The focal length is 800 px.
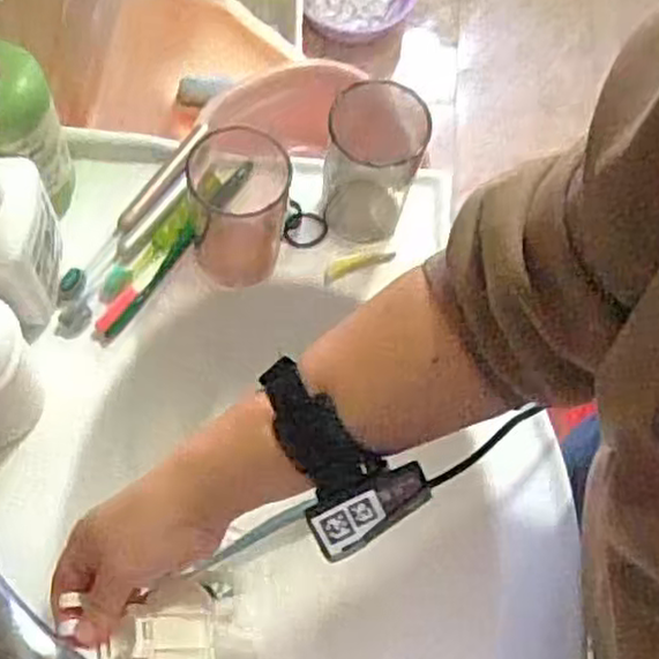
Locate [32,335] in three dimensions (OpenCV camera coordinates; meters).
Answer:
(-0.208, 0.004, 0.544)

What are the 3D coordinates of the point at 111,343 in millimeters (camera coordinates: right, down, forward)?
(-154, 10, 554)

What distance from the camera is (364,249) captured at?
599 millimetres

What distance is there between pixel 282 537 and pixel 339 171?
0.283m

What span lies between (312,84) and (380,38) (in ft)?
3.028

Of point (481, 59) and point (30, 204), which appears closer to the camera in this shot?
point (30, 204)

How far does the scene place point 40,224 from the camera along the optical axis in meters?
0.513

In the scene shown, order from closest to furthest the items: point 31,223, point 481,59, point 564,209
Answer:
point 564,209
point 31,223
point 481,59

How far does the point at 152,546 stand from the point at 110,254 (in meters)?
0.241

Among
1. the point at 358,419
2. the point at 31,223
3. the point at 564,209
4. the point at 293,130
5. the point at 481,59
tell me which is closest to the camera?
the point at 564,209

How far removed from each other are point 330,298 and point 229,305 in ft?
0.251

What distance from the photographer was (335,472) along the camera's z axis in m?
0.428

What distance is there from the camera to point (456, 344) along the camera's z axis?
38.6 centimetres

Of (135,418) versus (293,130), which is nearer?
(135,418)

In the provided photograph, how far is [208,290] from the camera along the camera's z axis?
568 millimetres

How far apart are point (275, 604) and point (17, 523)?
8.02 inches

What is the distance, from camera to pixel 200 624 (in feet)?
1.509

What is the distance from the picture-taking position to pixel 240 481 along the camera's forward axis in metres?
0.421

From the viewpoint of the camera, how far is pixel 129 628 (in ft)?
1.448

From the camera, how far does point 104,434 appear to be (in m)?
0.585

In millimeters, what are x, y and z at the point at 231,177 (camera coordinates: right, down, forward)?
(-75, -114, 611)

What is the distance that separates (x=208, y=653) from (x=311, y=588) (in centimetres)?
16.2

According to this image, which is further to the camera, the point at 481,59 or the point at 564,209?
the point at 481,59
